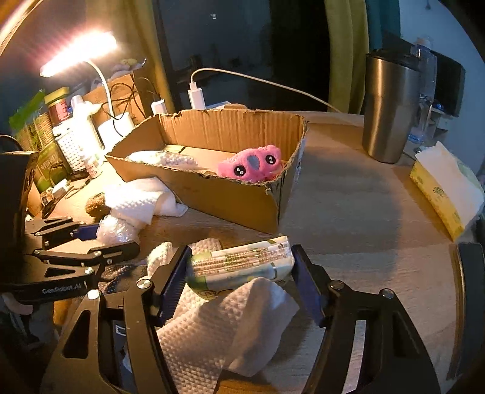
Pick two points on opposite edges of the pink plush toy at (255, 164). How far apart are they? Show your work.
Real size ~ 7.0 cm
Edge pixels: (217, 171), (280, 160)
Apparent size = sqrt((280 - 217)**2 + (171 - 160)**2) = 64 px
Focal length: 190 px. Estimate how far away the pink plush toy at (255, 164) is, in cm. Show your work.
Depth = focal length * real size / apparent size = 190 * 7.0 / 64 = 20.8 cm
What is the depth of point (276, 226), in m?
0.16
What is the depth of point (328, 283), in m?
0.07
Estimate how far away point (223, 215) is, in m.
0.18
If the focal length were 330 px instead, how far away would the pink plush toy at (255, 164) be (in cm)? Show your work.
Depth = focal length * real size / apparent size = 330 * 7.0 / 64 = 36.1 cm
